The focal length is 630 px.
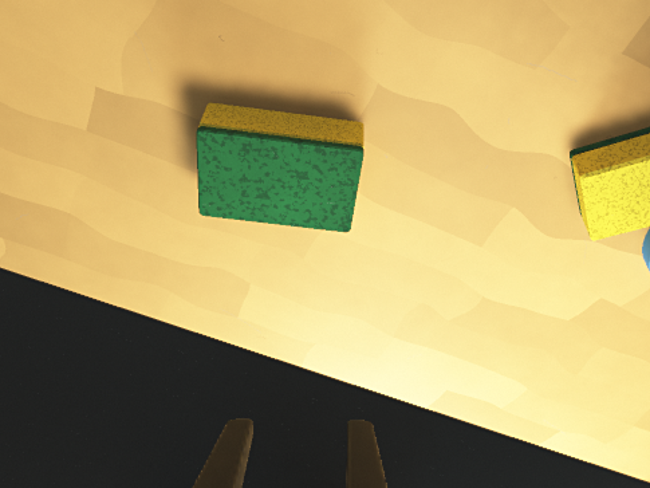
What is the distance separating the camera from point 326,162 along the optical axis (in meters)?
0.396

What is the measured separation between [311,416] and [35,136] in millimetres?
1654

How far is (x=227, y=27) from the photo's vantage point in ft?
1.248

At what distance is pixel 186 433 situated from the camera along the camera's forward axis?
6.759 ft

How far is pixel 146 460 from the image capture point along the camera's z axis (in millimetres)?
2182

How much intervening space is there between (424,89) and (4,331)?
1700mm

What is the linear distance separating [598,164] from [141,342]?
5.140 ft

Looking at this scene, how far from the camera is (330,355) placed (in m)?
0.576

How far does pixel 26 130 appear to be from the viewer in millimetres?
435

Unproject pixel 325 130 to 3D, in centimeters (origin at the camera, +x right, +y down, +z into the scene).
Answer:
(0.0, -7.2, 40.1)

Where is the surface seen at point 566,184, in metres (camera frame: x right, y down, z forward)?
(0.172, -0.042, 0.440)

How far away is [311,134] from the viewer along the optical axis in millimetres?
396

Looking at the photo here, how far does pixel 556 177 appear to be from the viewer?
437mm
